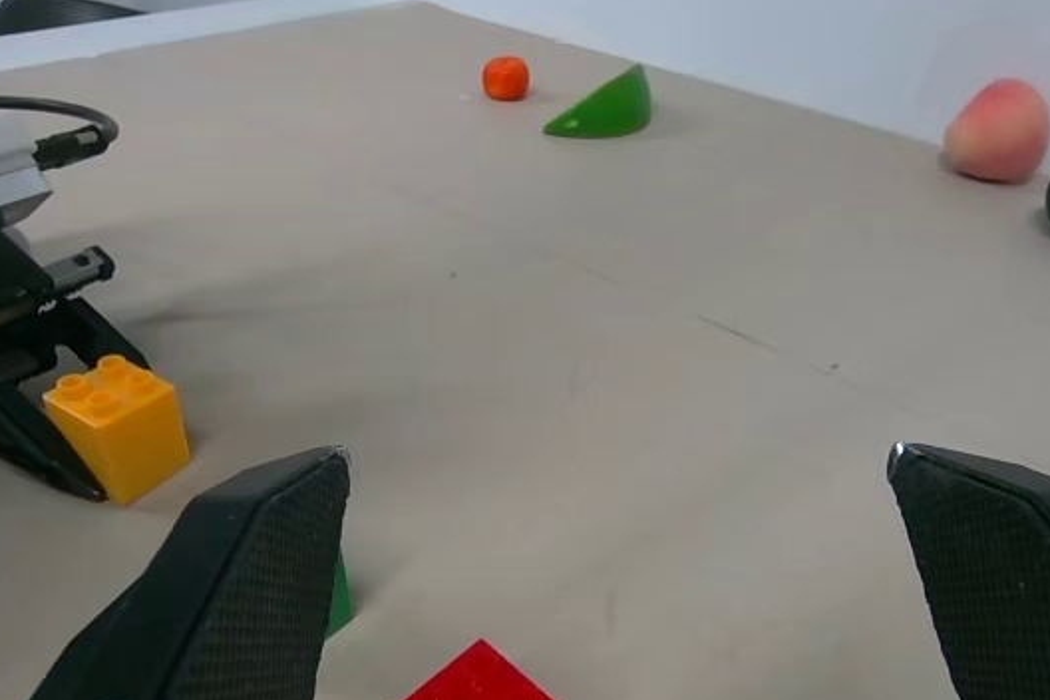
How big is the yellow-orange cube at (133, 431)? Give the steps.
Real size: about 4.4 cm
Edge pixels: (89, 372), (168, 477)
Apparent size = sqrt((168 - 89)^2 + (477 - 372)^2) = 131 px
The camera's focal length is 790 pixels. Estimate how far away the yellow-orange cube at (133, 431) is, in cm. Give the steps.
Depth = focal length * real size / apparent size = 790 * 4.4 / 131 = 26.5 cm
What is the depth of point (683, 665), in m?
0.233
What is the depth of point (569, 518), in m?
0.280
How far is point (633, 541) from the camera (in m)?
0.272
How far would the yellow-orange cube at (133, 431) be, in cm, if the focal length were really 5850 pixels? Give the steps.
Depth = focal length * real size / apparent size = 5850 * 4.4 / 131 = 196.5 cm
